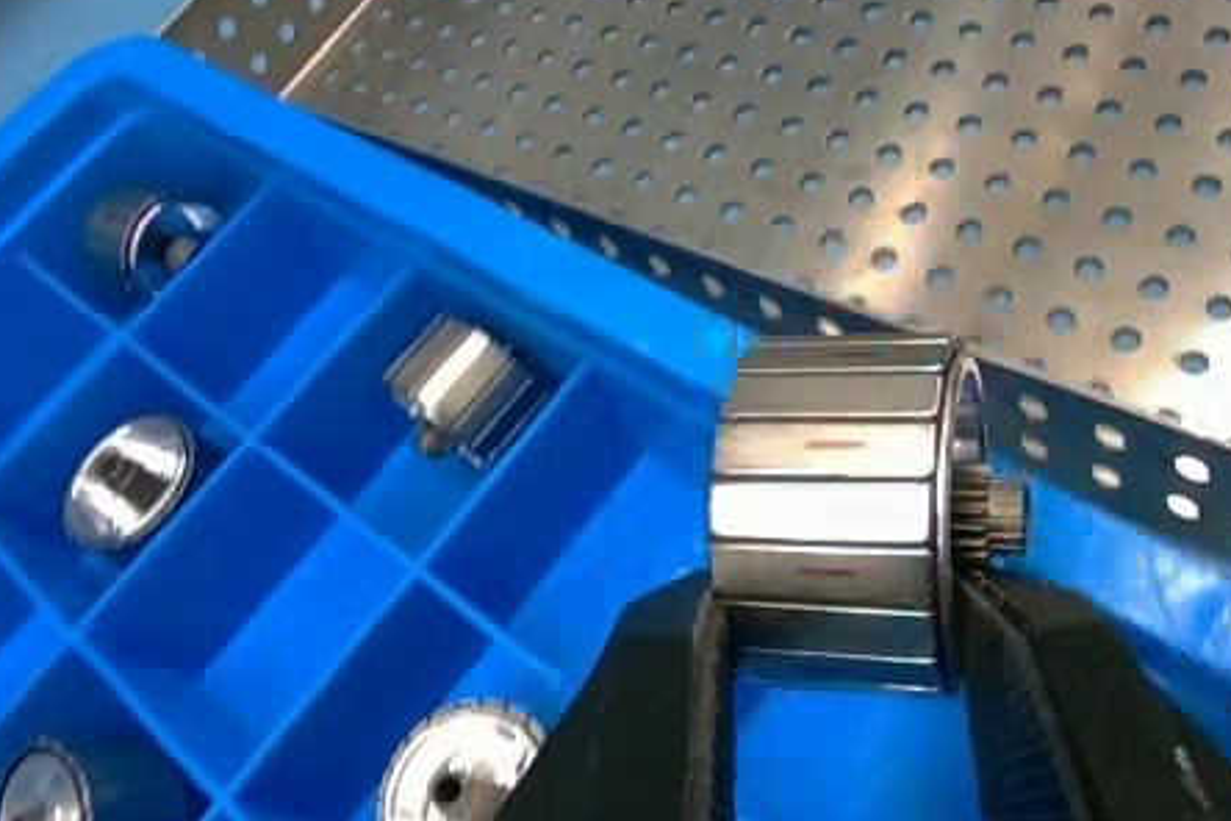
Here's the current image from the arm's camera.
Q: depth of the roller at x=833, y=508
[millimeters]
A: 94 millimeters
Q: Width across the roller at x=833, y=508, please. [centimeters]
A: 3.0 centimeters
